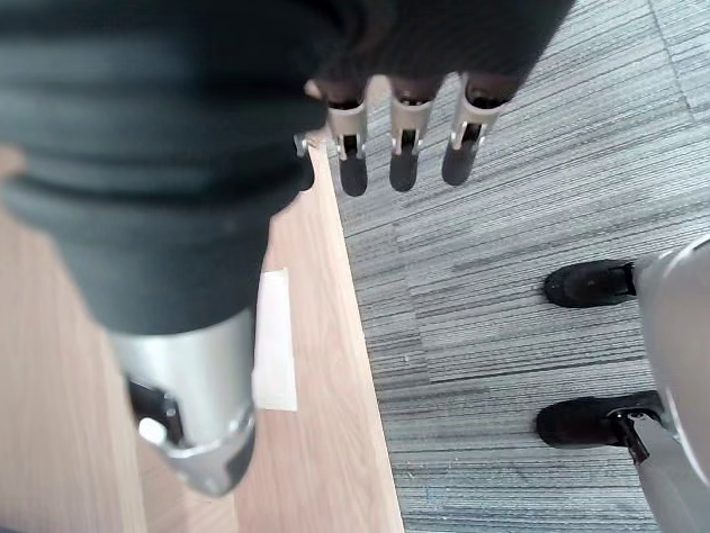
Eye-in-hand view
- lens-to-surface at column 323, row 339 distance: 0.616m
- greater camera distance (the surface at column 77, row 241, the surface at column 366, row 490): the surface at column 366, row 490
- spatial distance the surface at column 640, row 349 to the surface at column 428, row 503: 0.395m
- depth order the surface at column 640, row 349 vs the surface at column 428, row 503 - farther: the surface at column 428, row 503
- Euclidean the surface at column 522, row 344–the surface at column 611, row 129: 0.334m
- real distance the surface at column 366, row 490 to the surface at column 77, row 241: 0.626m
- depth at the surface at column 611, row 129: 0.538m
